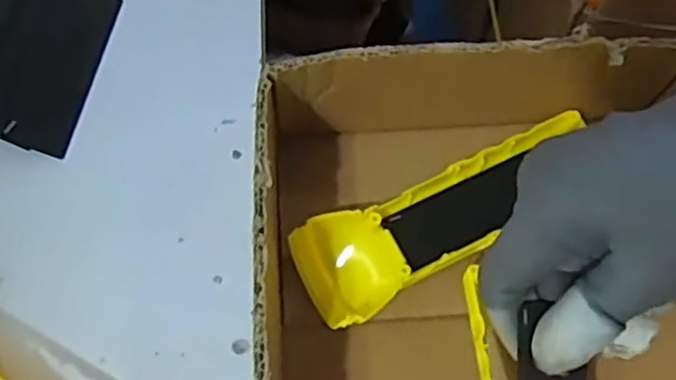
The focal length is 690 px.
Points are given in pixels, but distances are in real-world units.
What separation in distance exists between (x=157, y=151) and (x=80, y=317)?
8.5 centimetres

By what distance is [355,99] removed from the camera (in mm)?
339

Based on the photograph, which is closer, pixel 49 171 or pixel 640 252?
pixel 640 252

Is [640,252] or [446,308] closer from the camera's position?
[640,252]

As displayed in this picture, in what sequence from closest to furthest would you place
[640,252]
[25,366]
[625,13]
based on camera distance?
[640,252] < [25,366] < [625,13]

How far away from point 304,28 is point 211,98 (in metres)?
0.28

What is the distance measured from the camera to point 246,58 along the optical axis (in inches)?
13.84

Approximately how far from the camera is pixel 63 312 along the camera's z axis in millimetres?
312

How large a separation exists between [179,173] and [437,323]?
0.475 ft

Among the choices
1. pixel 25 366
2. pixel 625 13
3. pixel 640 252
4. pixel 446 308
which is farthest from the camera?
pixel 625 13

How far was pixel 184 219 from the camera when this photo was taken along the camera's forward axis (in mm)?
326

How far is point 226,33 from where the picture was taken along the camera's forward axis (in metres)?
0.36

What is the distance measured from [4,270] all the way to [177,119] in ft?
0.35

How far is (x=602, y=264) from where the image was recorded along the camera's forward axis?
0.26m

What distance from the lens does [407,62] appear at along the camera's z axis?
1.022 feet

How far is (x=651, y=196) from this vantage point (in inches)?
9.58

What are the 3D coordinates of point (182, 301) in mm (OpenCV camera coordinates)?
(-70, 50, 314)

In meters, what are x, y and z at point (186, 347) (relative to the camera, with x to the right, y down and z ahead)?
(-0.067, 0.069, 0.306)

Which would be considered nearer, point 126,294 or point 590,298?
point 590,298

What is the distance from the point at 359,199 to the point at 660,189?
0.498 ft

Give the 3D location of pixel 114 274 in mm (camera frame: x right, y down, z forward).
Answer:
(-102, 39, 318)

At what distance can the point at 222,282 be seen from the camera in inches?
12.41

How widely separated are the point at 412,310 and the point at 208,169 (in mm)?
121
